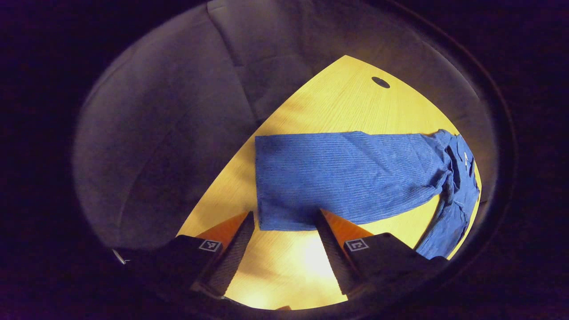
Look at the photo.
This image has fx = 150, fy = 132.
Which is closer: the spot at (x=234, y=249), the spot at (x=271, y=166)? The spot at (x=234, y=249) is closest.
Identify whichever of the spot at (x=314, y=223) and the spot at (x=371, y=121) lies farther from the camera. The spot at (x=371, y=121), I'd say.
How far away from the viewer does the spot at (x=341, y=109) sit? Somewhere near 21.9 cm.
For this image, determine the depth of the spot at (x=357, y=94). Depth: 23.3 cm.
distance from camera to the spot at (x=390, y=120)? The depth is 21.4 cm.
